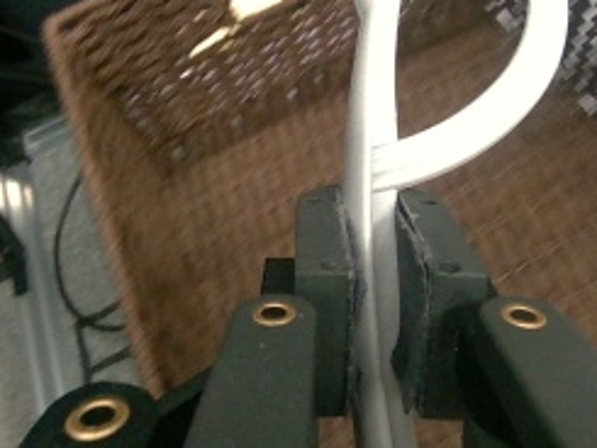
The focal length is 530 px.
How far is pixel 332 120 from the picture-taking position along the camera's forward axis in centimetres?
34.7

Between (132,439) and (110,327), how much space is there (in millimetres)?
1098

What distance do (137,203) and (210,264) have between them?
73 mm

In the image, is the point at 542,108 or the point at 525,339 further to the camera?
the point at 542,108

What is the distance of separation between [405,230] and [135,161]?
9.27 inches

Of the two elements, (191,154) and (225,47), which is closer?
(225,47)

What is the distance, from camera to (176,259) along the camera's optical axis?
283 millimetres

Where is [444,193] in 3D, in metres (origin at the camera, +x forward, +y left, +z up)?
(0.310, -0.087, 0.018)

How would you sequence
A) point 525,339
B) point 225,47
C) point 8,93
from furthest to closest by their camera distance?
point 8,93, point 225,47, point 525,339

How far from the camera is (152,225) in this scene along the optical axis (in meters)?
0.268

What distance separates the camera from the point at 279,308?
0.241 ft

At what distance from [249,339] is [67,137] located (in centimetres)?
138.8

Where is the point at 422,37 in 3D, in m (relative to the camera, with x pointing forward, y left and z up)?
(0.352, -0.085, 0.128)

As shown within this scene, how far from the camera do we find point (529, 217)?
0.294 metres

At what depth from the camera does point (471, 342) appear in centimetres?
7.1

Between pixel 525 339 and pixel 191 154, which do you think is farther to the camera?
pixel 191 154

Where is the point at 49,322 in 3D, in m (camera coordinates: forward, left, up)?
(1.115, 0.509, -0.201)

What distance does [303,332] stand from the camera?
68 mm

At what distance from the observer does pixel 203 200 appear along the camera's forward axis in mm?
340

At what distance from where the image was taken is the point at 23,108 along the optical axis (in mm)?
1286

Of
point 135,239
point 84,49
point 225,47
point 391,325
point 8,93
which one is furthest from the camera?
point 8,93

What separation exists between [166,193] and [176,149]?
0.118 ft

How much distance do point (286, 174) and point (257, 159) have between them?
24mm
